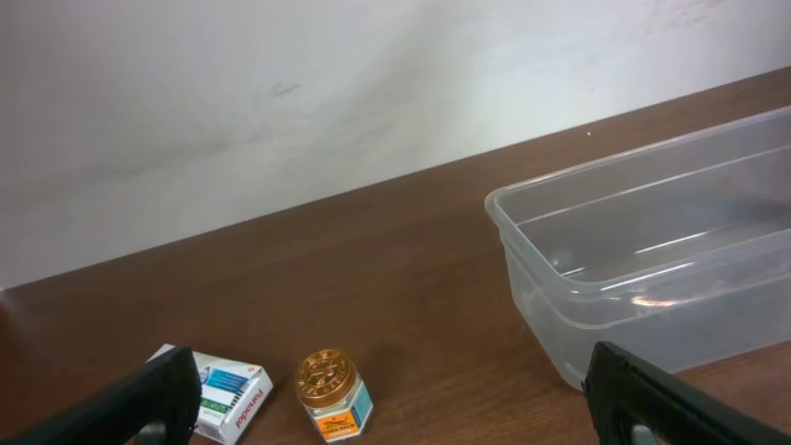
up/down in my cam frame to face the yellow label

down

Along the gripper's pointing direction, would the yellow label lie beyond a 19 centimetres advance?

no

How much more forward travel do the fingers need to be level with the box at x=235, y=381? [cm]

14.7

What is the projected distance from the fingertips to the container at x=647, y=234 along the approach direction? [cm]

23.8

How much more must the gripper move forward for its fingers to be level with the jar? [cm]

11.2

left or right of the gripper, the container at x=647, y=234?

right

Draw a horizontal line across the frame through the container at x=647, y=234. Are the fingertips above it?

no

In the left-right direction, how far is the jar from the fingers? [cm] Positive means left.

4.2

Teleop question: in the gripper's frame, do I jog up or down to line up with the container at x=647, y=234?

down

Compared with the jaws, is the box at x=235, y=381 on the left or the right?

left

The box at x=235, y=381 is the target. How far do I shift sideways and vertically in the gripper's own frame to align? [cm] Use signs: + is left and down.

[12.2, 16.8]

